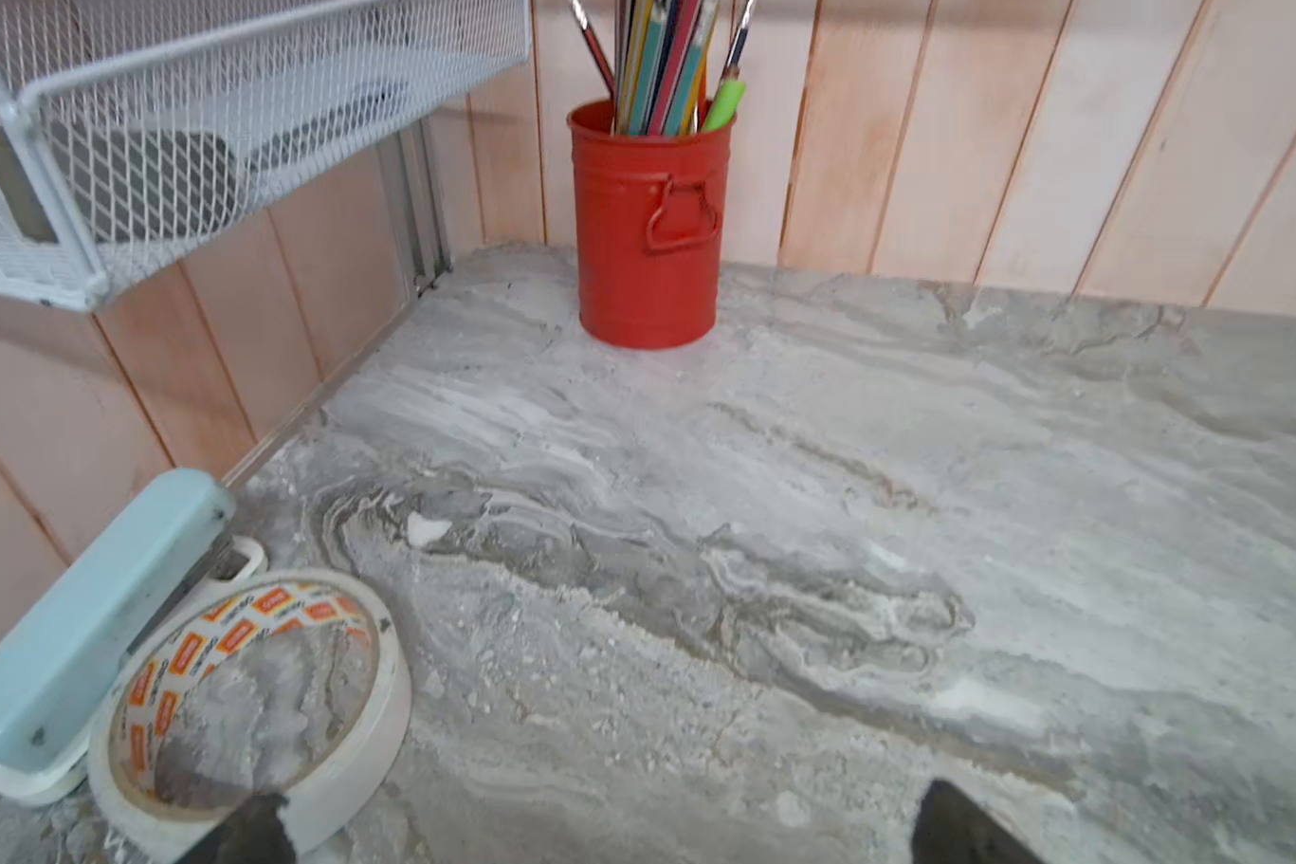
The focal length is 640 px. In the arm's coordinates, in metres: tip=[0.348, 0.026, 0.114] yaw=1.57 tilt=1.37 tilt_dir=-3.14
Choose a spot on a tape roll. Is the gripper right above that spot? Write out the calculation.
Tape roll: at (258, 706)
Going straight down, the gripper lands: below the picture
Error right in the picture ≈ -0.122 m
Error up in the picture ≈ 0.077 m
Picture right, in the arm's axes = (cos(yaw), sin(yaw)) = (cos(1.57), sin(1.57)) = (0.001, 1.000)
Picture up, in the arm's axes = (-sin(yaw), cos(yaw)) = (-1.000, 0.001)
Move = error right × picture right + error up × picture up = -0.122 × (0.001, 1.000) + 0.077 × (-1.000, 0.001) = (-0.077, -0.122) m
Goal = tip + move = (0.348, 0.026) + (-0.077, -0.122) = (0.271, -0.096) m
Distance to move = √((-0.077)² + (-0.122)²) = 0.144 m
Lined up (within 0.02 m)? 0.144 ≥ 0.02, so no
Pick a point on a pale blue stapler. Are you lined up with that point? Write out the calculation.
Pale blue stapler: at (81, 628)
Going straight down, the gripper lands: below the picture
Error right in the picture ≈ -0.168 m
Error up in the picture ≈ 0.082 m
Picture right, in the arm's axes = (cos(yaw), sin(yaw)) = (cos(1.57), sin(1.57)) = (0.001, 1.000)
Picture up, in the arm's axes = (-sin(yaw), cos(yaw)) = (-1.000, 0.001)
Move = error right × picture right + error up × picture up = -0.168 × (0.001, 1.000) + 0.082 × (-1.000, 0.001) = (-0.082, -0.168) m
Goal = tip + move = (0.348, 0.026) + (-0.082, -0.168) = (0.266, -0.142) m
Distance to move = √((-0.082)² + (-0.168)²) = 0.187 m
Lined up (within 0.02 m)? 0.187 ≥ 0.02, so no
